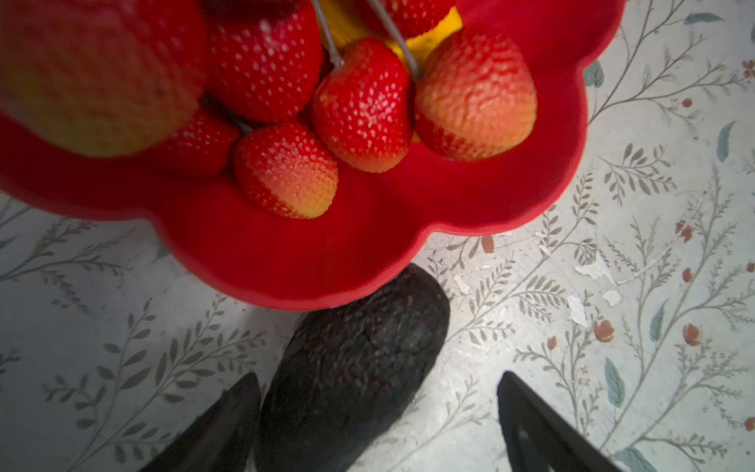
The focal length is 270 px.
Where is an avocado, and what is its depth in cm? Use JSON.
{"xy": [355, 367], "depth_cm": 8.4}
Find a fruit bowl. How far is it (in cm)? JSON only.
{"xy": [286, 262], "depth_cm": 9.0}
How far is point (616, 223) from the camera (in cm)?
15.6
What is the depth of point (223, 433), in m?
0.075
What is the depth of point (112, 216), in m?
0.076
